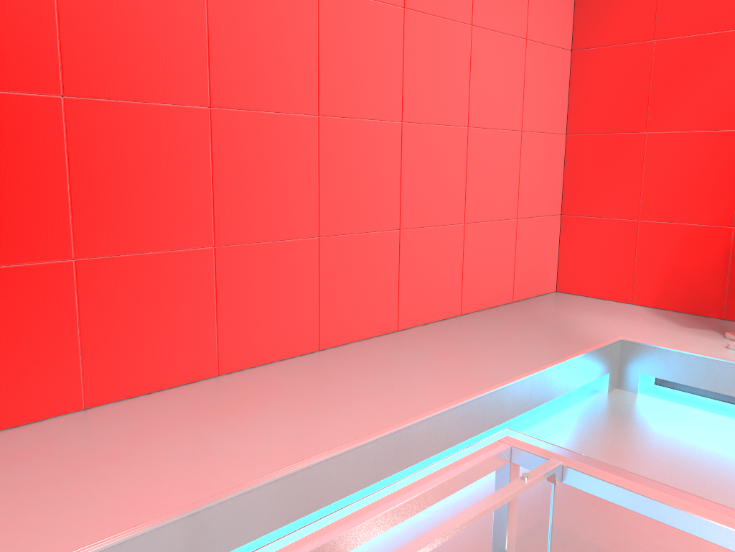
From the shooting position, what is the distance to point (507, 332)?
10.3 ft

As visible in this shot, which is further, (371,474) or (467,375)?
(467,375)

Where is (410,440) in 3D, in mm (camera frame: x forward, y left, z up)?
(2034, -139, -524)

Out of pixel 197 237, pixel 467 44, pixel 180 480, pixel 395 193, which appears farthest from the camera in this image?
pixel 467 44

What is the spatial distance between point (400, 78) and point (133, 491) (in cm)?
209

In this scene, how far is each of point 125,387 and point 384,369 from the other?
97 centimetres

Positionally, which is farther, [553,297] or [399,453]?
[553,297]

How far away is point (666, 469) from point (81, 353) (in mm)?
2050

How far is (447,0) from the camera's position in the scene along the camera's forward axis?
10.0ft

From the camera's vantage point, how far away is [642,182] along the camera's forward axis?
3.67 meters

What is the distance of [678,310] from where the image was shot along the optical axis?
360 cm

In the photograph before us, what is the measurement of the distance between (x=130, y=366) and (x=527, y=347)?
1687mm

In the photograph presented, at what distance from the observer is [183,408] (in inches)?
83.5

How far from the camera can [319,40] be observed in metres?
2.56

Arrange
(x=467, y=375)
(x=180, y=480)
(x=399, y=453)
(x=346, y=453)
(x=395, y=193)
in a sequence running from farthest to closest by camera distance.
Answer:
(x=395, y=193) → (x=467, y=375) → (x=399, y=453) → (x=346, y=453) → (x=180, y=480)

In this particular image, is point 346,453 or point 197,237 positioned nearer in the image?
point 346,453

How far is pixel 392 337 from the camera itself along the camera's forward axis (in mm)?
3019

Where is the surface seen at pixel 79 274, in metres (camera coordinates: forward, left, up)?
(2.03, 0.92, 0.01)

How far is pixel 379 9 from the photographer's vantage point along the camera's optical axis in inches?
109

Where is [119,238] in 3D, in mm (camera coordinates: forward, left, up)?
(2105, 820, 122)

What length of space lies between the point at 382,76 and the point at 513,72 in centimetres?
103

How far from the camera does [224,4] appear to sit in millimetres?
2254

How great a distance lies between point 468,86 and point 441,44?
0.92ft
